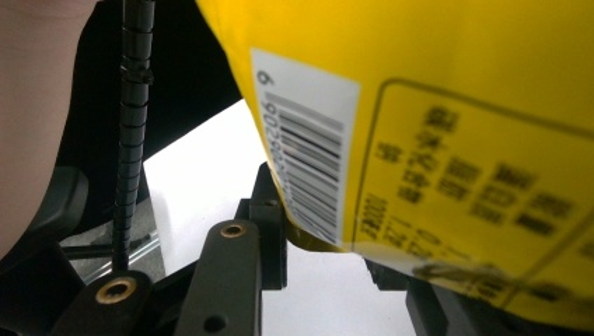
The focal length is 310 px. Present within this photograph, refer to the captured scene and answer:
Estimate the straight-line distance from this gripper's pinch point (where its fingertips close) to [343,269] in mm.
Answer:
114

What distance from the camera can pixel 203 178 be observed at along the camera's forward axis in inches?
12.80

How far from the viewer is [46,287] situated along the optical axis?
10.86 inches

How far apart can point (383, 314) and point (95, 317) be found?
165mm

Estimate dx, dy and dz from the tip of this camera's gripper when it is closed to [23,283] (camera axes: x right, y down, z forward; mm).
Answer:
(-242, 90, 147)

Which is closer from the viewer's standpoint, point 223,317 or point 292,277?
point 223,317

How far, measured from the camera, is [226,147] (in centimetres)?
34.6

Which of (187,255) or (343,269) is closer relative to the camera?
(343,269)

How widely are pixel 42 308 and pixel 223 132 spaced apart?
0.804 ft

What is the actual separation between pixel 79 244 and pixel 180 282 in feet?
4.961

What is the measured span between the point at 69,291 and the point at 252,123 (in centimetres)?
25.1

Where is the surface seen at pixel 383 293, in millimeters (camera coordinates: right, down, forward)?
(54, 77, 187)

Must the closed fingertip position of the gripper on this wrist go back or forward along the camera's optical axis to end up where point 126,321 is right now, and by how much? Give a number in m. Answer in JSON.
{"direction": "back", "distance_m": 0.058}

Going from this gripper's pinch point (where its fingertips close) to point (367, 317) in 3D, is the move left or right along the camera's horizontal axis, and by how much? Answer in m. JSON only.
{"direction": "right", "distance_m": 0.034}

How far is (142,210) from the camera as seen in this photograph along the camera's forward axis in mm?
1307

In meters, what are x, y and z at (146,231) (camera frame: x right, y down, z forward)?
(-0.606, 0.256, 1.229)

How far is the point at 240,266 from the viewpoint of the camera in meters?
0.065

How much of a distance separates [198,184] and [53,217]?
125mm

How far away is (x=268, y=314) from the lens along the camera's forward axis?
0.676 ft

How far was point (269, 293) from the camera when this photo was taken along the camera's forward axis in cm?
21.6

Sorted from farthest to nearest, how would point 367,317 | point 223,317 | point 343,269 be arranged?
1. point 343,269
2. point 367,317
3. point 223,317

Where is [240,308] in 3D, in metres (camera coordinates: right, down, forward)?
(-0.010, 0.025, 0.054)

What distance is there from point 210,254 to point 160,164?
0.339 m

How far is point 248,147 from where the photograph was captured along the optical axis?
1.089ft

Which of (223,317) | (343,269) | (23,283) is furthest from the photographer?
(23,283)

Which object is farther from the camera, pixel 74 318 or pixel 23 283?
pixel 23 283

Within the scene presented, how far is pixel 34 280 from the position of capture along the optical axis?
0.264 meters
